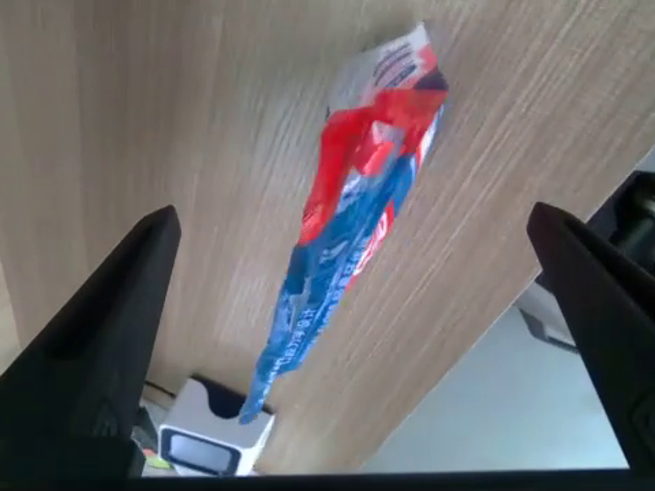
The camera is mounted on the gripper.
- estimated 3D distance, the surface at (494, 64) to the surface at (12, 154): 17.0 in.
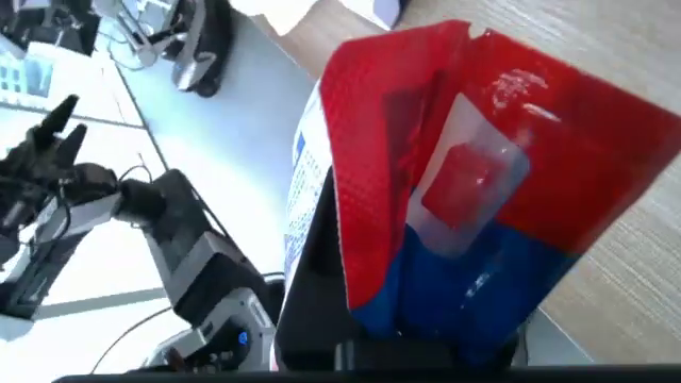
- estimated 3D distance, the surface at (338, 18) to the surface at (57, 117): 18.5 in.
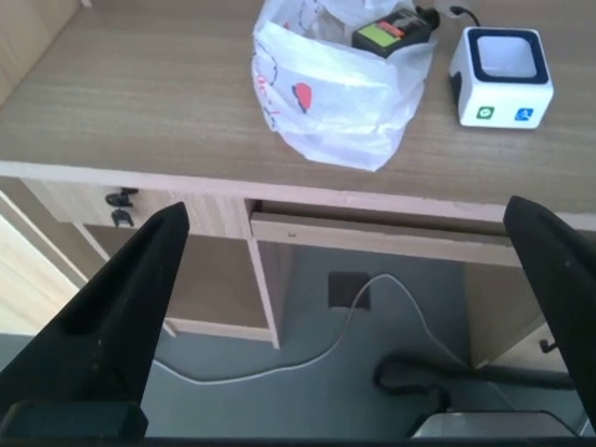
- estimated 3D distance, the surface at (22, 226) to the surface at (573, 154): 27.9 in.
